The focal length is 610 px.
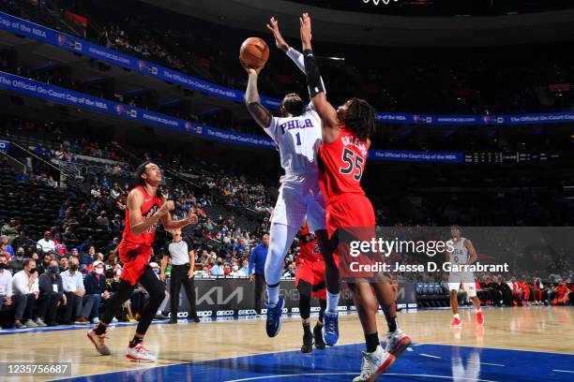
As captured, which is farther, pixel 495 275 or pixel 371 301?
pixel 495 275

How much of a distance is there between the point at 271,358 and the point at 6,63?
78.8ft

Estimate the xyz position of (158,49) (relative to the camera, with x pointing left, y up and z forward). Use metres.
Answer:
(7.02, 7.79, 33.59)

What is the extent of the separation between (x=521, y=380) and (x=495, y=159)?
36593 millimetres

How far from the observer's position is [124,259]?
22.8ft

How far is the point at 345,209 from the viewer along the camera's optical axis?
5.02m

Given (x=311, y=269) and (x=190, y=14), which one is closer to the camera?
(x=311, y=269)

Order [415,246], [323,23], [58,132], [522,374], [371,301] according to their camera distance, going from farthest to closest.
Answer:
[323,23] > [415,246] > [58,132] > [522,374] > [371,301]

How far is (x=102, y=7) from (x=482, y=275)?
79.2 feet

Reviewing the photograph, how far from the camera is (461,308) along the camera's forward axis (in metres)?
22.2

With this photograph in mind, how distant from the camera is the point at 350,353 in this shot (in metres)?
7.41

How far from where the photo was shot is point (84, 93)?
28.8m

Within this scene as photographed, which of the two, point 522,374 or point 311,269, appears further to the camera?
point 311,269

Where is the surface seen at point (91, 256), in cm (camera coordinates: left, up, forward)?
(478, -159, 1498)

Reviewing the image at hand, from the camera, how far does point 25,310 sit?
11438mm

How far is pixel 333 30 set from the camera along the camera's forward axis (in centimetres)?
4050

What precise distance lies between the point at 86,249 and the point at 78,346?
9305 millimetres

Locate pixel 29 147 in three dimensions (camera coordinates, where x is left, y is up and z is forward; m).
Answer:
(9.85, 1.67, 23.44)

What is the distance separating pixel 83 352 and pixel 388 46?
39.5 m

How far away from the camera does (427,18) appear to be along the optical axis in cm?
3978

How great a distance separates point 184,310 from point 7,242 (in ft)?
14.9

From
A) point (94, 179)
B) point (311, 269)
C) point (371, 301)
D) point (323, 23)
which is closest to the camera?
point (371, 301)

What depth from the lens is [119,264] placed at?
15.3 metres
